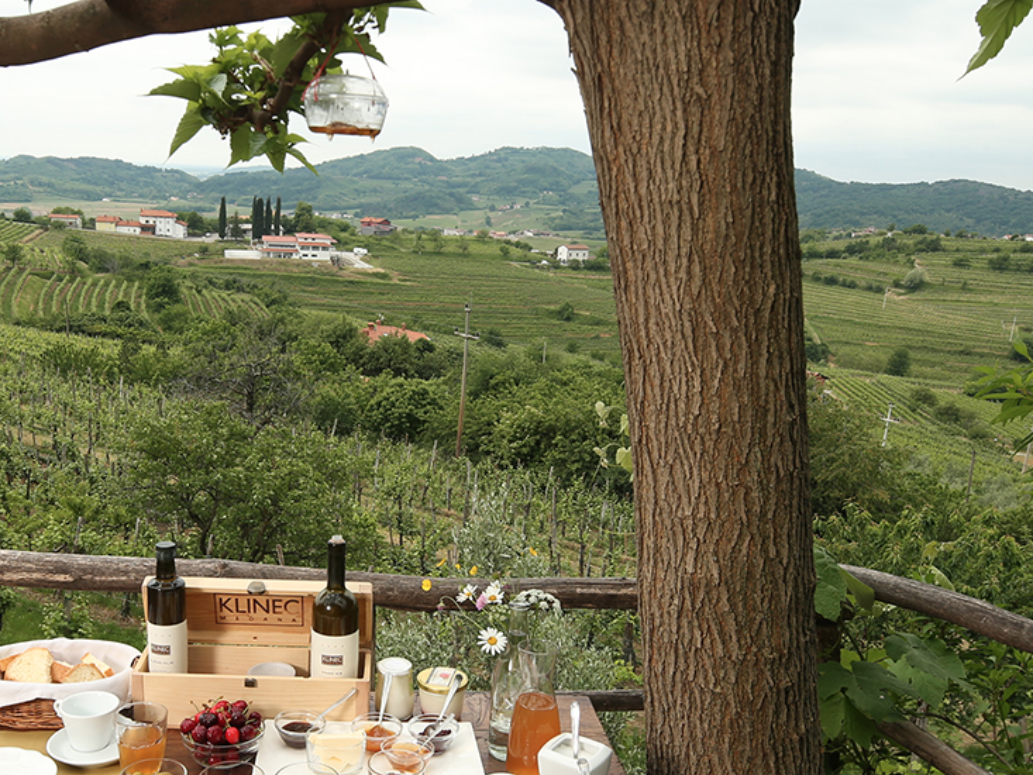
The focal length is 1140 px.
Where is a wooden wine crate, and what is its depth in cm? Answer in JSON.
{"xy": [257, 641], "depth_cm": 188.7}
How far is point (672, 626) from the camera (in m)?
1.65
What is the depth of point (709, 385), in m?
1.59
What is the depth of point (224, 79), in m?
2.13
